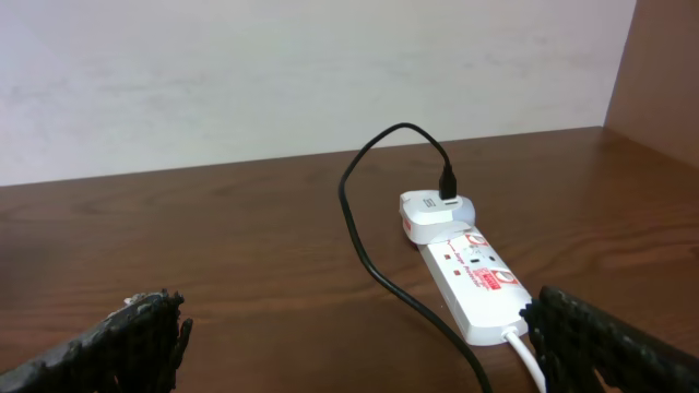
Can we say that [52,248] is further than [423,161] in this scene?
No

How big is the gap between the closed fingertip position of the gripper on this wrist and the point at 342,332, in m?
0.223

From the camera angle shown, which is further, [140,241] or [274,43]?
[274,43]

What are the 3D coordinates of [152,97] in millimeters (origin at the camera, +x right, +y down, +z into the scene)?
(-303, -152, 551)

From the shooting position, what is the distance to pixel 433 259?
34.5 cm

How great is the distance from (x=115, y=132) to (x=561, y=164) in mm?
716

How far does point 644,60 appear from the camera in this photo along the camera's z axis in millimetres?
577

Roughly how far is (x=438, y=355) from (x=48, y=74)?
25.19 inches

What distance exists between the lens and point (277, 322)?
31.4cm

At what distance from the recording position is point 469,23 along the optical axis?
560 mm

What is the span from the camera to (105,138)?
0.571 meters

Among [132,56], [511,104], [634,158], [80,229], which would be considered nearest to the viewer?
[80,229]

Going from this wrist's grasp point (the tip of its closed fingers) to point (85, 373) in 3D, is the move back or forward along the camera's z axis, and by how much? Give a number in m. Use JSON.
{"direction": "back", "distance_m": 0.031}

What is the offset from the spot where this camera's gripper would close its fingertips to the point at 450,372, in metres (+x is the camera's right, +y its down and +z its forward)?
(0.078, 0.098, 0.169)

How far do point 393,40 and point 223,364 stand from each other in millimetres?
501

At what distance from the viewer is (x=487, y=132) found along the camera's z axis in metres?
0.659

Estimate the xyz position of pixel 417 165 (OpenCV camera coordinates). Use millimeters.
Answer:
(117, -48, 578)

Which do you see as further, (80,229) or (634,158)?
(634,158)

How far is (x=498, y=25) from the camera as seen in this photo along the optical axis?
0.567 meters

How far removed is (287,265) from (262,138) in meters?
0.297

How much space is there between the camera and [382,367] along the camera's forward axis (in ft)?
0.890

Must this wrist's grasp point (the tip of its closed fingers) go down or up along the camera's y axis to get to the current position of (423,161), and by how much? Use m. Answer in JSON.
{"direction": "up", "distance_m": 0.091}

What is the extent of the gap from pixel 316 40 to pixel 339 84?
7.6 cm

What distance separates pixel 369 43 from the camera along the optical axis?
55.6 cm

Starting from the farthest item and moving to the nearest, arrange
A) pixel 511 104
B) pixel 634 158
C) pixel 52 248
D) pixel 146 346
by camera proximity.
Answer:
pixel 511 104 → pixel 634 158 → pixel 52 248 → pixel 146 346

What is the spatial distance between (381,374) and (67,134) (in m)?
0.603

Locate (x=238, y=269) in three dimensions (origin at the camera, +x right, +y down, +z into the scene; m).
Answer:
(-0.116, 0.080, 0.381)
